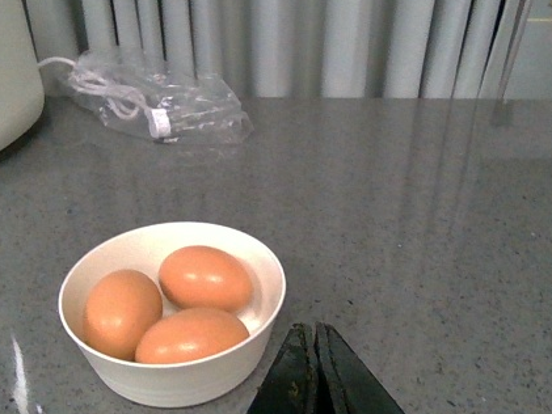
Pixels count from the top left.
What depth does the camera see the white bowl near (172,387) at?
9.4 in
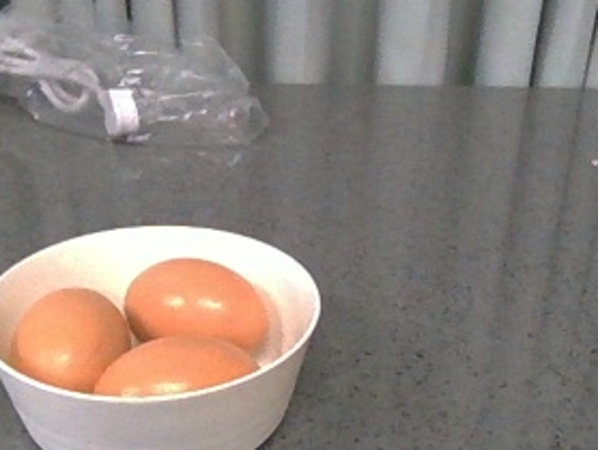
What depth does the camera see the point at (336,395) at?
12.9 in
